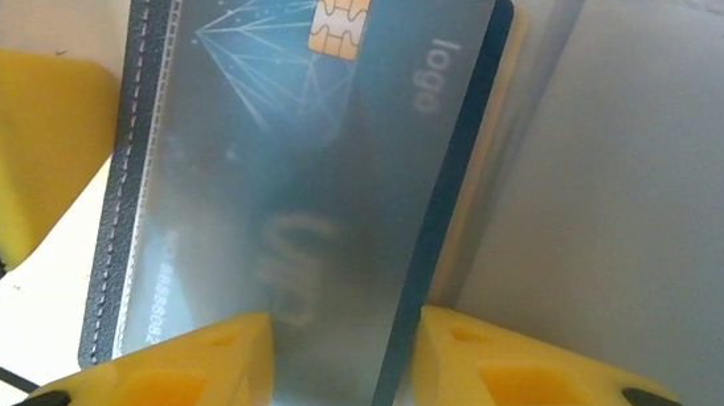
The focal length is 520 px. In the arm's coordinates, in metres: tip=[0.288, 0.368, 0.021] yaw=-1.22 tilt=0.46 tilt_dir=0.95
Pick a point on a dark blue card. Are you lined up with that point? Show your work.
Dark blue card: at (303, 179)
Going straight down, the gripper lands at: (340, 337)
Offset right in the picture ≈ -0.005 m
Offset up in the picture ≈ 0.029 m
Picture right, in the arm's axes = (cos(yaw), sin(yaw)) = (cos(-1.22), sin(-1.22)) = (0.344, -0.939)
Picture up, in the arm's axes = (-sin(yaw), cos(yaw)) = (0.939, 0.344)
Move = offset right × picture right + offset up × picture up = -0.005 × (0.344, -0.939) + 0.029 × (0.939, 0.344) = (0.026, 0.015) m
New position = tip + move = (0.288, 0.368) + (0.026, 0.015) = (0.314, 0.383) m
Distance to move = √(0.026² + 0.015²) = 0.030 m
Lined up (within 0.02 m)? 0.030 ≥ 0.02, so no
